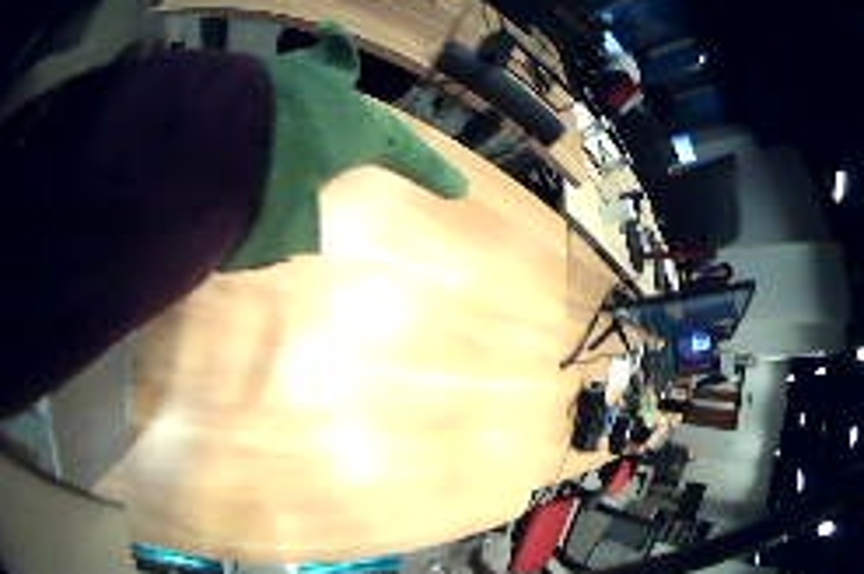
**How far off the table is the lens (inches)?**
about 13.5 inches

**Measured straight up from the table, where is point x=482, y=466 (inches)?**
about 0.0 inches

